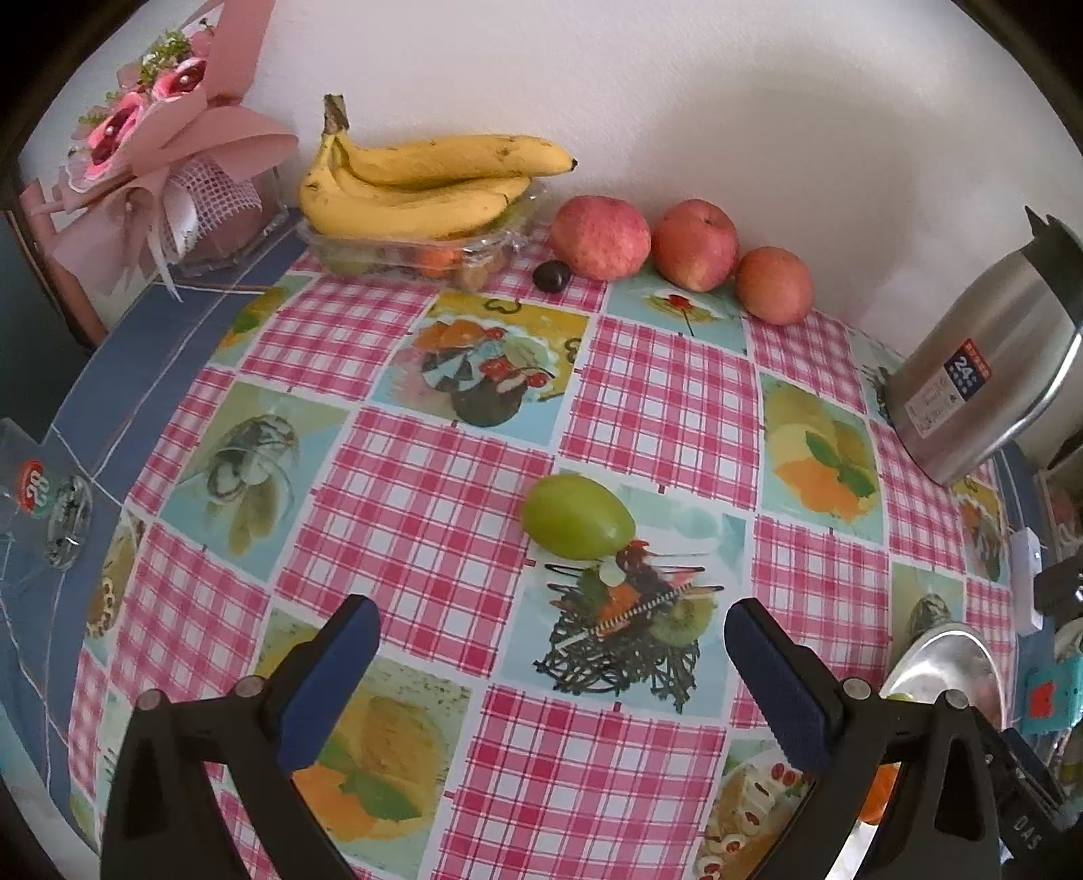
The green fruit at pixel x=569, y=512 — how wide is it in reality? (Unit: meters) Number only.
0.048
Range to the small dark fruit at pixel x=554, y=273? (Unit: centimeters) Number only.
28.0
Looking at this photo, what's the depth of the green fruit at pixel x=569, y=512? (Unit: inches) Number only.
7.1
